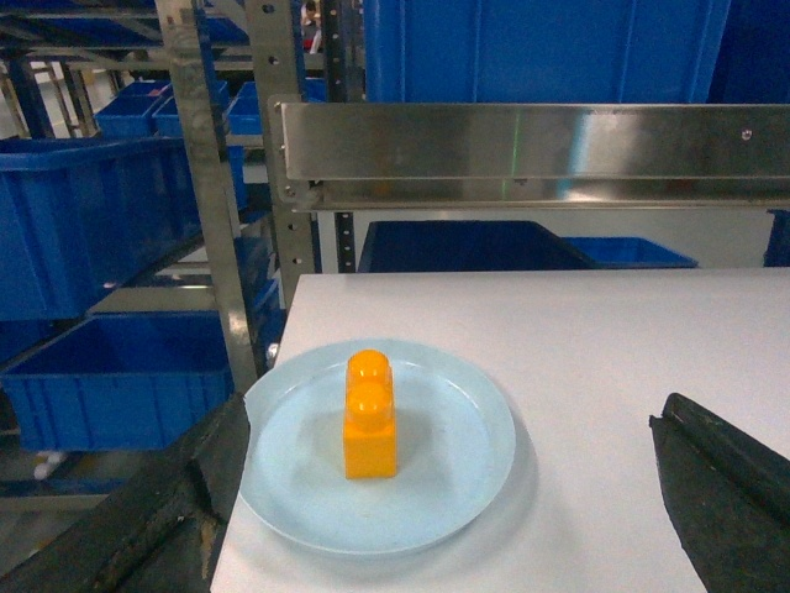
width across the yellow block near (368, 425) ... 28 mm
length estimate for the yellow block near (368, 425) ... 76 mm
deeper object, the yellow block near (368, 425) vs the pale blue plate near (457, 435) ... the pale blue plate
